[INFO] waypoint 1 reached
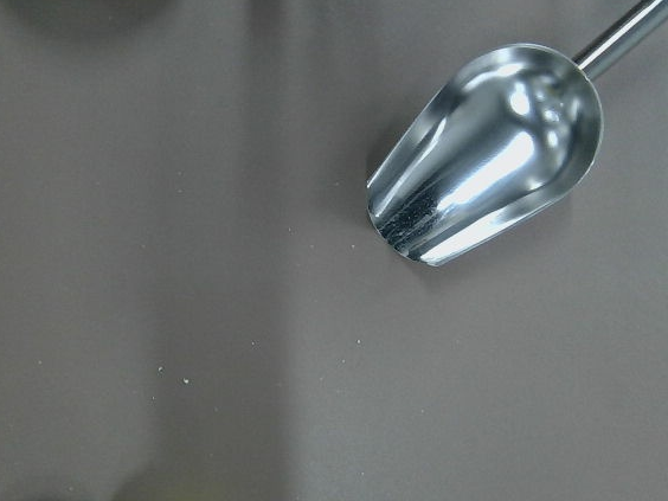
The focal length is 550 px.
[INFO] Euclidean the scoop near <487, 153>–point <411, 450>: 7.9 inches
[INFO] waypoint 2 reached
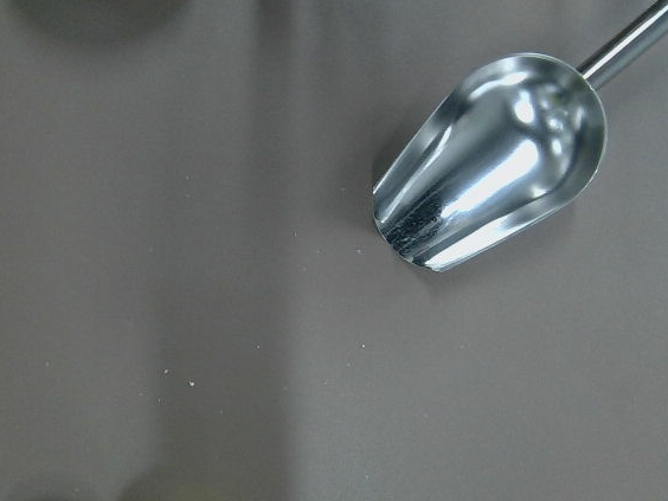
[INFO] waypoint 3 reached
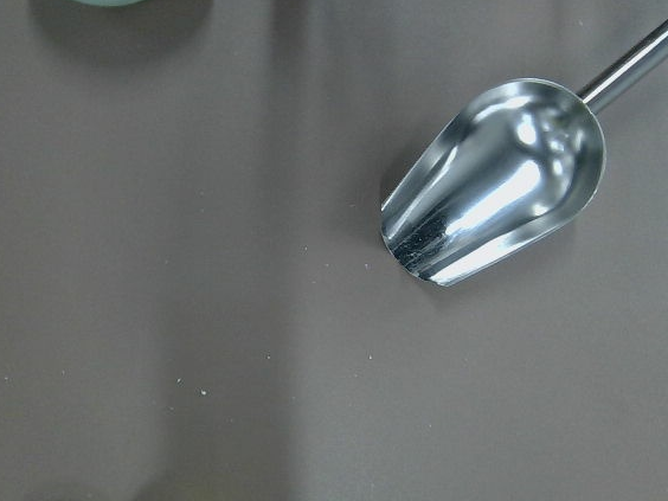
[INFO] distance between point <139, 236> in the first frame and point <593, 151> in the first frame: 11.5 inches
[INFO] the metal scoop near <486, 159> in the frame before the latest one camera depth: 13.7 inches
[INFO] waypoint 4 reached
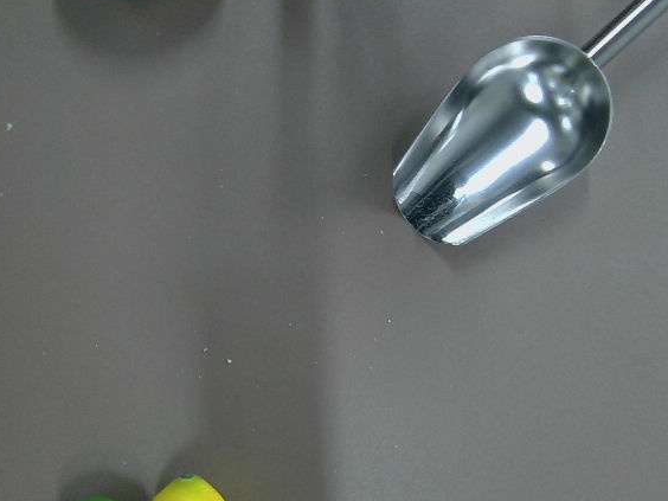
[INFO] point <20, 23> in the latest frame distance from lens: 16.7 inches
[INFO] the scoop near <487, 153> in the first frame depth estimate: 13.5 inches
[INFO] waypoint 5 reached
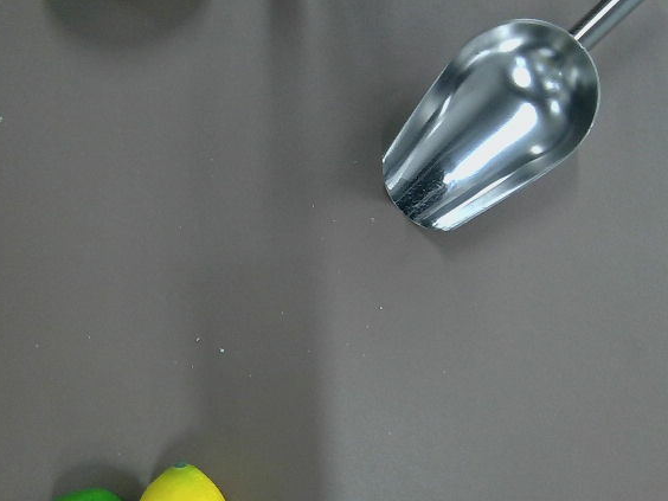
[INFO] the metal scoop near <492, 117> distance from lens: 14.5 inches
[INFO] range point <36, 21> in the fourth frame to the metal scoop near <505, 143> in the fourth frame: 14.4 inches
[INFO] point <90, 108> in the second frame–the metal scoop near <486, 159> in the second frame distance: 10.5 inches
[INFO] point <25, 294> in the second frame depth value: 14.7 inches
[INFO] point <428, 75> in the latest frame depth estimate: 15.6 inches
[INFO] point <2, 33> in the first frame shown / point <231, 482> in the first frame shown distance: 13.5 inches
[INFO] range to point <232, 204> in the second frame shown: 14.7 inches
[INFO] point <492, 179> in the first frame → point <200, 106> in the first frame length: 7.8 inches
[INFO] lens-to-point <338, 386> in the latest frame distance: 15.3 inches
